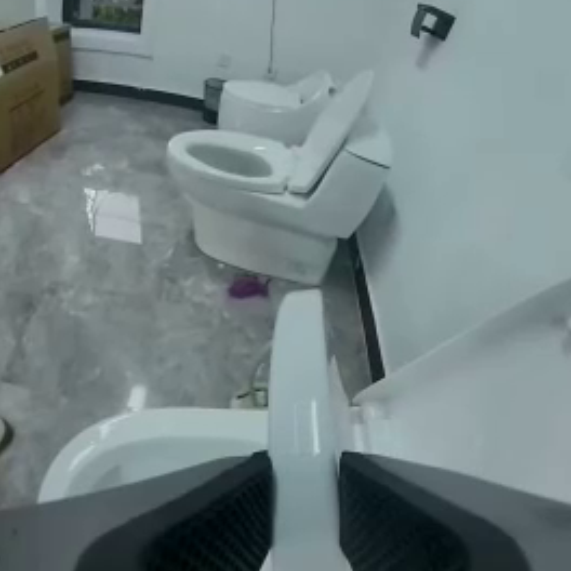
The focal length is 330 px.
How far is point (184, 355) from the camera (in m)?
1.037
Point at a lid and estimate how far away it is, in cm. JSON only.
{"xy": [338, 117], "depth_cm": 100.0}
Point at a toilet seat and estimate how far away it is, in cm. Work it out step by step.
Position in the image: (247, 163)
Endpoints: (168, 149), (290, 170)
Apparent size = √((290 − 168)² + (170 − 149)²) = 124 px
Real size ≈ 43.7 cm
Depth = focal length × real size / apparent size = 330 × 43.7 / 124 = 116.3 cm
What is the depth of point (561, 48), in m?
0.530
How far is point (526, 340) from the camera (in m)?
0.356
